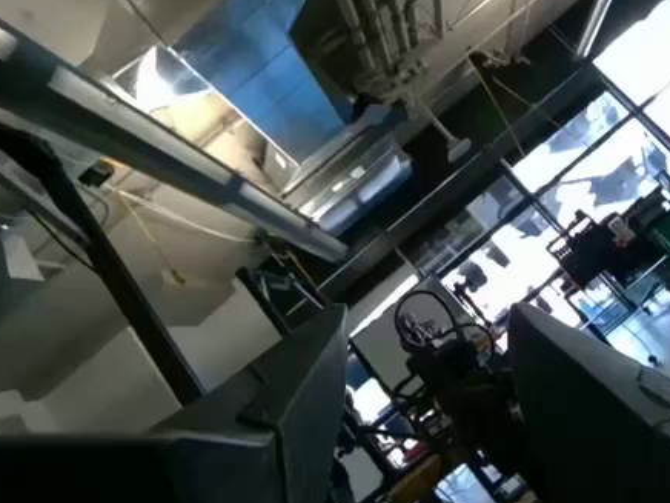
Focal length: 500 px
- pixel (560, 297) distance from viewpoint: 363 centimeters
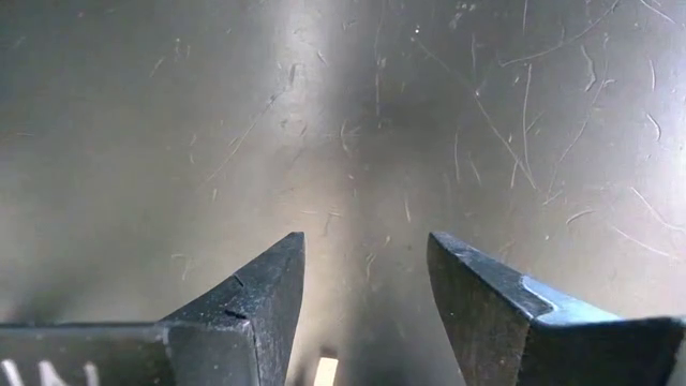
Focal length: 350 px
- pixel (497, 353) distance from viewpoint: 7 centimeters
